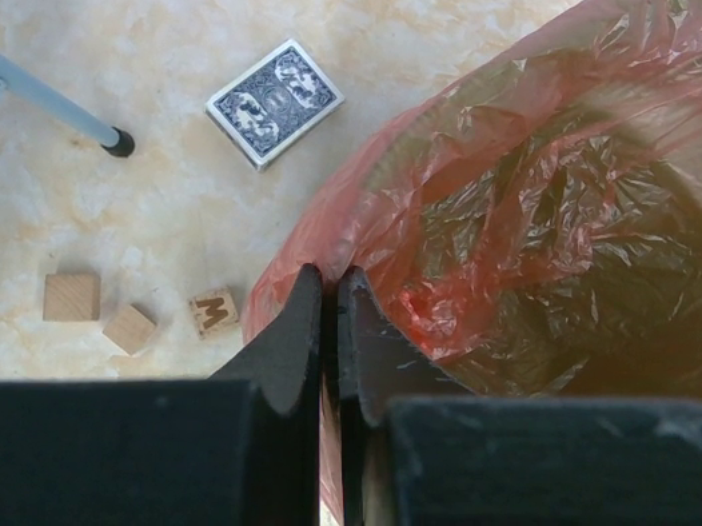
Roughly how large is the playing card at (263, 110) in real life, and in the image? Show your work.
True size ≈ 8.9 cm
Endpoints: (231, 138), (316, 67)
Size in the image = sqrt((316 - 231)^2 + (138 - 67)^2) = 111 px
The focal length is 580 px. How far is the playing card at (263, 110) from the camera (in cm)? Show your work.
Distance = focal length * true size / size in the image = 580 * 8.9 / 111 = 46.5 cm
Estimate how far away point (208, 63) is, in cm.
45.7
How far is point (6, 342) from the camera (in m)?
0.39
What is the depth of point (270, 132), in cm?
43.9
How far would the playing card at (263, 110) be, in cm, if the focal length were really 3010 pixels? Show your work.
Distance = focal length * true size / size in the image = 3010 * 8.9 / 111 = 241.3 cm
